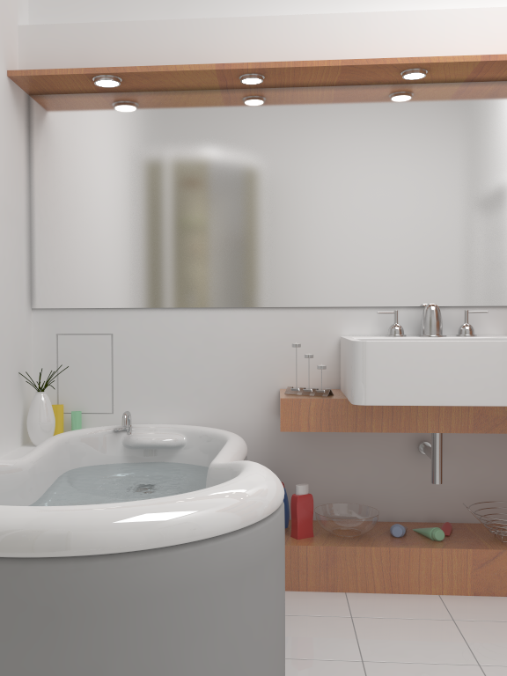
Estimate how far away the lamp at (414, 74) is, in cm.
295.3
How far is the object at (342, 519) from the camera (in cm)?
299.5
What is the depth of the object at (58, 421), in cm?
325.0
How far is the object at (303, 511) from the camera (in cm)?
295.8
